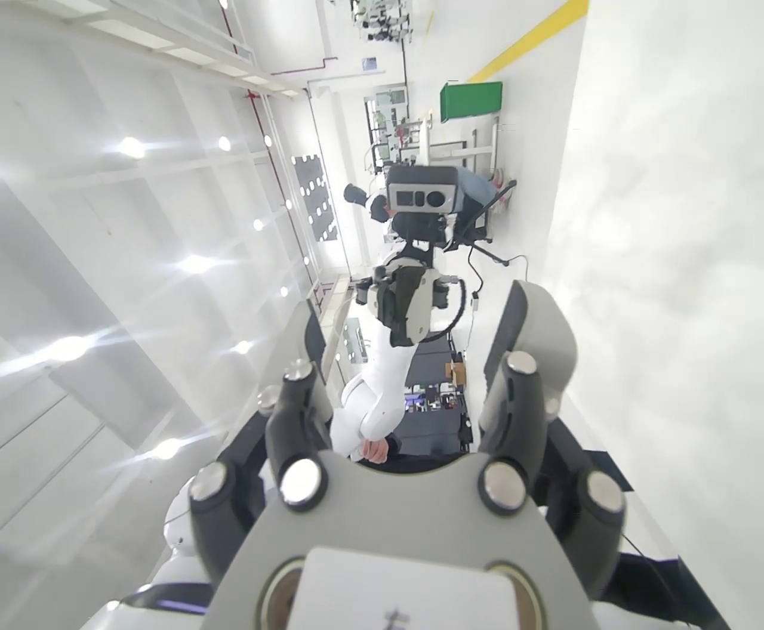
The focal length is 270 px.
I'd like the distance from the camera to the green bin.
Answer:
2.11 m.
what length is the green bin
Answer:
0.50 m.
